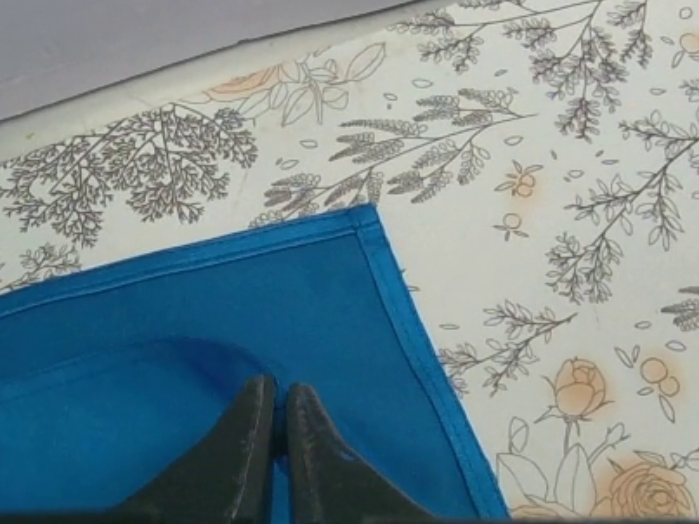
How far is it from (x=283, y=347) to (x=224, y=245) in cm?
3.7

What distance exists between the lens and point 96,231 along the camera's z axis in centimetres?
20.5

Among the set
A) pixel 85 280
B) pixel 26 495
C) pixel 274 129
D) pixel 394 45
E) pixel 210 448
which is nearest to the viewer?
pixel 210 448

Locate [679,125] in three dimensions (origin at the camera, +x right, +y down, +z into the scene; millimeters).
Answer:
(117, -48, 257)

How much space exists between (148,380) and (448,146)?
0.412ft

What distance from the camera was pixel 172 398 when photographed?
0.190m

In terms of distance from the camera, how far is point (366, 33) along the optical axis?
0.843ft

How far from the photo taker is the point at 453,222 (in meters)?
0.227

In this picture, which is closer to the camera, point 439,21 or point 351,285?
point 351,285

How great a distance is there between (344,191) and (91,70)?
0.096 meters

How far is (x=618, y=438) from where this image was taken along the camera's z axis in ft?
0.687

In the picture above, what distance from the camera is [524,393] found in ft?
0.688

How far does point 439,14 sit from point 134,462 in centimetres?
18.7

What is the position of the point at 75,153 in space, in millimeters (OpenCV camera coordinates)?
(-88, -35, 213)

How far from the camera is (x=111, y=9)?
0.704 feet

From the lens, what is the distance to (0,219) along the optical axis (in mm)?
201

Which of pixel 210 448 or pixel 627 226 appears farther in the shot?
pixel 627 226

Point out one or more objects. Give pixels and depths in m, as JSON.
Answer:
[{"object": "napkin", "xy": [92, 379], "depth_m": 0.188}]
